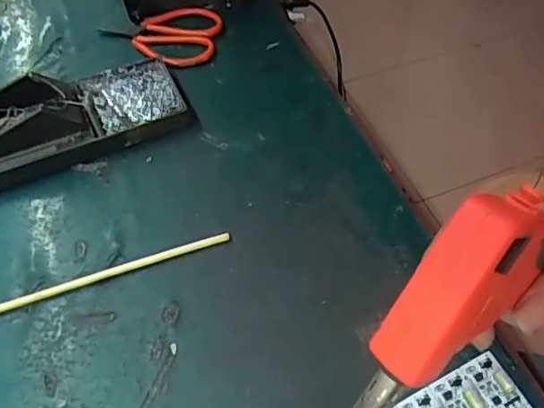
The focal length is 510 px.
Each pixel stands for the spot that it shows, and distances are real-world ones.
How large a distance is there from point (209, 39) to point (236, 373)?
31.7cm

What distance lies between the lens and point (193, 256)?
35.5 centimetres

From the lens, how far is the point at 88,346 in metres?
0.33

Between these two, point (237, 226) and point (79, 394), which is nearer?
point (79, 394)

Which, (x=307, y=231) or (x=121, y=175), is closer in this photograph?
(x=307, y=231)

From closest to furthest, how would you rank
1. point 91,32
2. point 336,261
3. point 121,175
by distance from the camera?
point 336,261 → point 121,175 → point 91,32

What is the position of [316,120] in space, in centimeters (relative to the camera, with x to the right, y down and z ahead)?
(3.7, -6.9, 42.7)

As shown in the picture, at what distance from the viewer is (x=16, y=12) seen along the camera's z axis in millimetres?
553

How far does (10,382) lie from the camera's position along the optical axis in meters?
0.32

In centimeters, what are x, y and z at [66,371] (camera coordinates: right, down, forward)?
(-12.0, 9.9, 31.9)

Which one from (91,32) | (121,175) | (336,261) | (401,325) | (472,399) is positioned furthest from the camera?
(91,32)

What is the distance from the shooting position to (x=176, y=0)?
0.52 metres

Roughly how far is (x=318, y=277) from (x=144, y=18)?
331 millimetres

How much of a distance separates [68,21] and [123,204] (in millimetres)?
246

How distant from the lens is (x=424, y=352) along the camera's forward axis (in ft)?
0.66

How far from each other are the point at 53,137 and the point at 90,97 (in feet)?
0.19

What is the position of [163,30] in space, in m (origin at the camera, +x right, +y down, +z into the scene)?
(-0.103, -0.167, 0.505)

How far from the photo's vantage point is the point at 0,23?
542mm

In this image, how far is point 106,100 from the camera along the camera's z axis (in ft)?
1.44

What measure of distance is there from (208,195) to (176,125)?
0.07 m

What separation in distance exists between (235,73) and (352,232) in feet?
0.65

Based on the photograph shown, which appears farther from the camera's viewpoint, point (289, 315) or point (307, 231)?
point (307, 231)

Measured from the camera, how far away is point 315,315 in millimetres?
326
